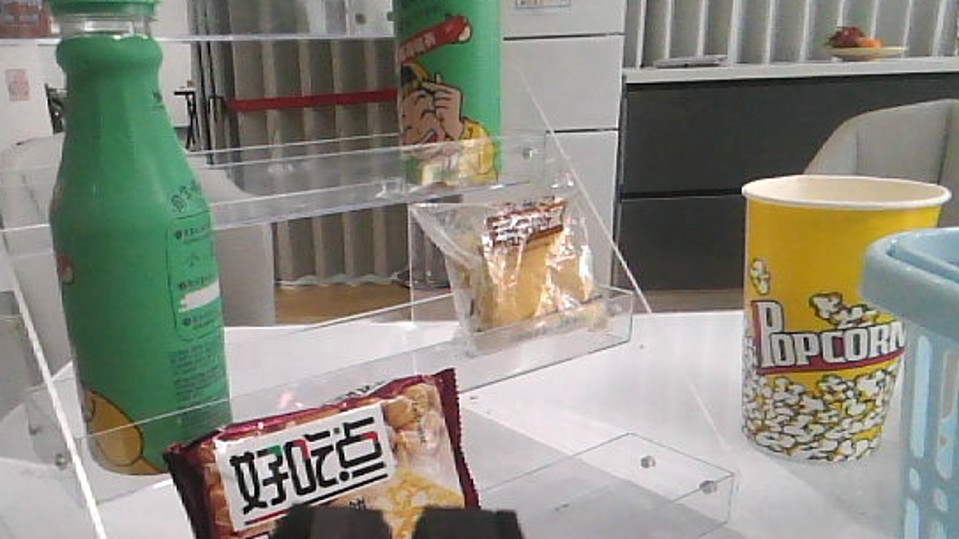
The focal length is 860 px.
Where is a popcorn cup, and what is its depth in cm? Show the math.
Location: (820, 350)
Edges: (844, 460), (846, 177)
Size in the image = sqrt((846 - 844)**2 + (460 - 177)**2) = 283 px
Actual size ~ 19.2 cm
Depth = focal length * actual size / size in the image = 860 * 19.2 / 283 = 58.3 cm
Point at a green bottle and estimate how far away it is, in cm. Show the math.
Location: (129, 212)
Edges: (54, 238), (209, 213)
Size in the image = sqrt((209 - 54)**2 + (238 - 213)**2) = 157 px
Actual size ~ 6.3 cm
Depth = focal length * actual size / size in the image = 860 * 6.3 / 157 = 34.5 cm
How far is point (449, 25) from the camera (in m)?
0.51
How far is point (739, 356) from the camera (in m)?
0.80
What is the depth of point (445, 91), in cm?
52.1
